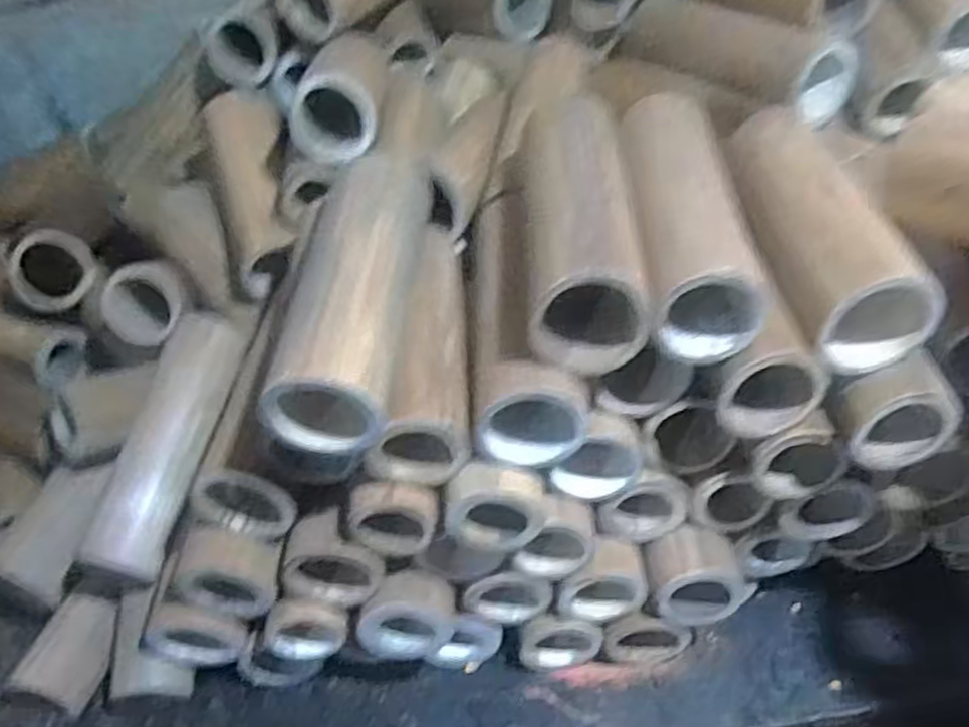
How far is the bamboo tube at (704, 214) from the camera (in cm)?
42.8
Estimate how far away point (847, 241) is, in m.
0.392
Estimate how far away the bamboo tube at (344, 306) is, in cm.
40.9
